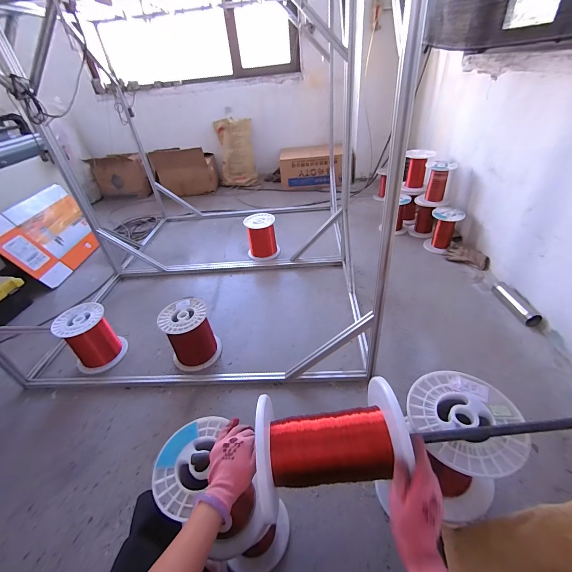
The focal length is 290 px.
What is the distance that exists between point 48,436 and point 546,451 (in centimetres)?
164.3

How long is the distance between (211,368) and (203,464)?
0.712 m

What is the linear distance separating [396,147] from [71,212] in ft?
7.895

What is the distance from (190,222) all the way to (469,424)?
2175 millimetres

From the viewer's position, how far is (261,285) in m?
1.714

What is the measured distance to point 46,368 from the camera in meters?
1.304

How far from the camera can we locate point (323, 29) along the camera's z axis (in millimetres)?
1129

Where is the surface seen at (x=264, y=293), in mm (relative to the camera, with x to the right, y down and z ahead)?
(-121, 39, 1653)

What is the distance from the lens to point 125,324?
1.480 metres

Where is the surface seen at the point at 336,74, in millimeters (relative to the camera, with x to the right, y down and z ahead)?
(317, -1317, 1834)

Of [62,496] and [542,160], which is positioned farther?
[542,160]

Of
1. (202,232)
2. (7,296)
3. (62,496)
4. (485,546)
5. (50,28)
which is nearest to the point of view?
(485,546)

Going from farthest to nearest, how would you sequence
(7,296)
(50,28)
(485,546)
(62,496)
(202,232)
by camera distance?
(202,232) → (7,296) → (50,28) → (62,496) → (485,546)

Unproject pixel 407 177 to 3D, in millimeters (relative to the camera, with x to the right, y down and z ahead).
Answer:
(796, -713, 1933)

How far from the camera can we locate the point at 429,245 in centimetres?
176.1

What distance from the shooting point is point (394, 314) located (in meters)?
1.353

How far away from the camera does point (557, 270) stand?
1.134 metres

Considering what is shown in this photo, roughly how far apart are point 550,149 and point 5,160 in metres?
2.765

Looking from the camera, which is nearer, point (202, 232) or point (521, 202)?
point (521, 202)

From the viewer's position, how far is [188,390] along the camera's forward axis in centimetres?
113.9

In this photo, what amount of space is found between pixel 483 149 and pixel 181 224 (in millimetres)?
2015

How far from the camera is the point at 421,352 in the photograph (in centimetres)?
117.1

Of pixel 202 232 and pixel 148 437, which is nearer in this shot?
pixel 148 437
